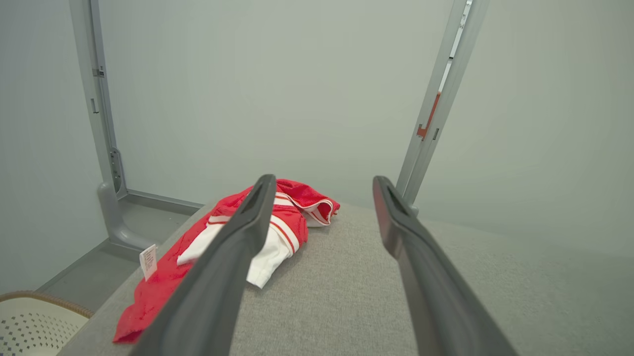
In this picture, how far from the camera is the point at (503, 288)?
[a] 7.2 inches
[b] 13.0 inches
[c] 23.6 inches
[b] 13.0 inches
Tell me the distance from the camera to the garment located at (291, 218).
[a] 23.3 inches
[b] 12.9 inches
[b] 12.9 inches
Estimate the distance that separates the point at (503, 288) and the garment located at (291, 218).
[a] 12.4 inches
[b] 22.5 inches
[a] 12.4 inches
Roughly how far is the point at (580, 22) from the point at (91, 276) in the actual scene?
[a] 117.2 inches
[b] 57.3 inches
[b] 57.3 inches
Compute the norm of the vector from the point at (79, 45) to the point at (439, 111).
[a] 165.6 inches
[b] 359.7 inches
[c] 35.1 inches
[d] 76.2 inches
[c] 35.1 inches
